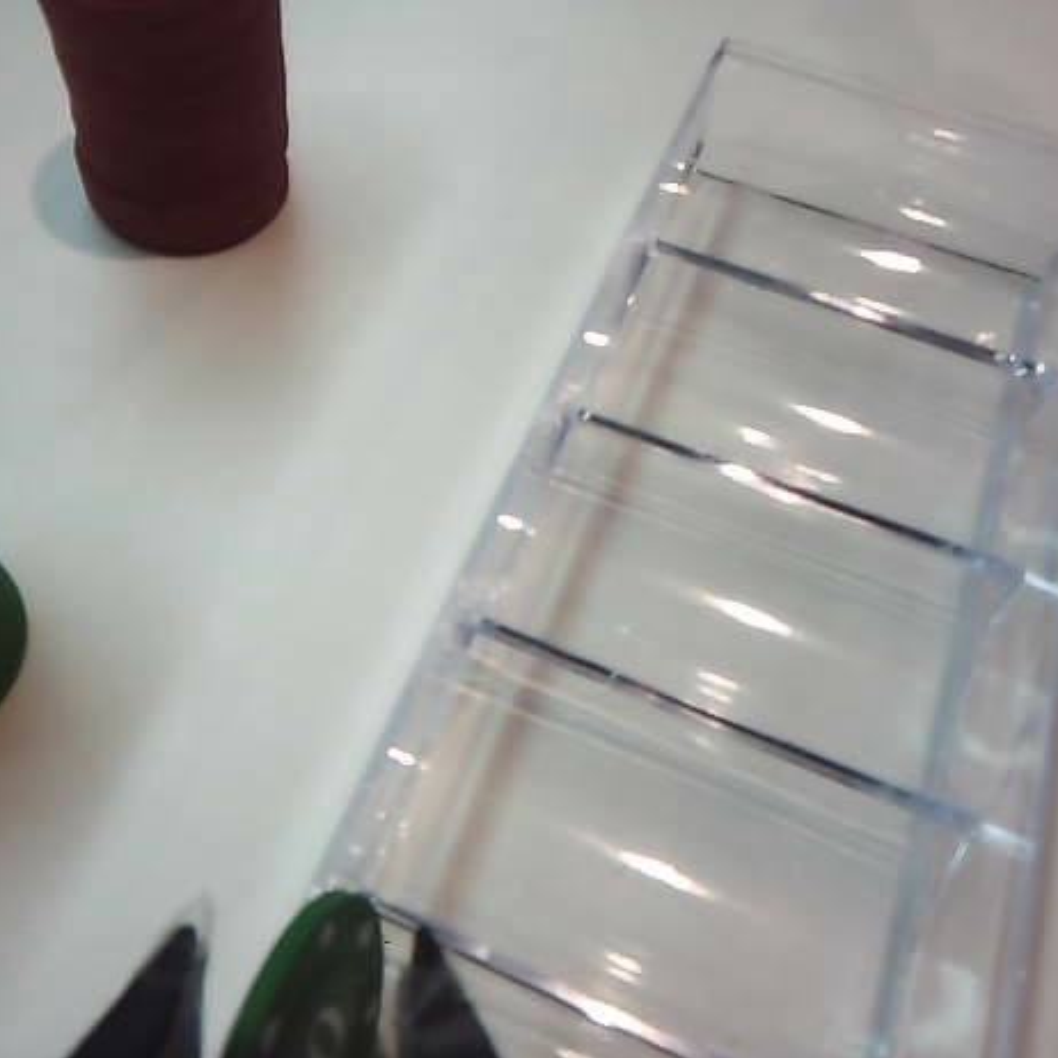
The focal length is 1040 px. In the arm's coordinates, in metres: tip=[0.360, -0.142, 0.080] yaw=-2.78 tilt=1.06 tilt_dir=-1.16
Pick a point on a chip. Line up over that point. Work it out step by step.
Chip: at (310, 1008)
Where the gripper would land: (317, 987)
Gap right in the image ≈ -0.001 m
Gap up in the image ≈ -0.002 m
Image right, in the arm's axes = (cos(yaw), sin(yaw)) = (cos(-2.78), sin(-2.78)) = (-0.935, -0.354)
Image up, in the arm's axes = (-sin(yaw), cos(yaw)) = (0.354, -0.935)
Move = gap right * image right + gap up * image up = -0.001 * (-0.935, -0.354) + (-0.002) * (0.354, -0.935) = (0.000, 0.002) m
Goal = tip + move = (0.360, -0.142) + (0.000, 0.002) = (0.360, -0.140) m
Distance to move = sqrt(0.000^2 + 0.002^2) = 0.002 m
Lined up before moving (within 0.02 m)? 0.002 < 0.02, so yes
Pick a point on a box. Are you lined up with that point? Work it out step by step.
Box: at (798, 690)
Where the gripper would land: (317, 987)
Gap right in the image ≈ 0.065 m
Gap up in the image ≈ 0.049 m
Image right, in the arm's axes = (cos(yaw), sin(yaw)) = (cos(-2.78), sin(-2.78)) = (-0.935, -0.354)
Image up, in the arm's axes = (-sin(yaw), cos(yaw)) = (0.354, -0.935)
Move = gap right * image right + gap up * image up = 0.065 * (-0.935, -0.354) + 0.049 * (0.354, -0.935) = (-0.043, -0.069) m
Goal = tip + move = (0.360, -0.142) + (-0.043, -0.069) = (0.317, -0.211) m
Distance to move = sqrt((-0.043)^2 + (-0.069)^2) = 0.081 m
Lined up (within 0.02 m)? 0.081 >= 0.02, so no
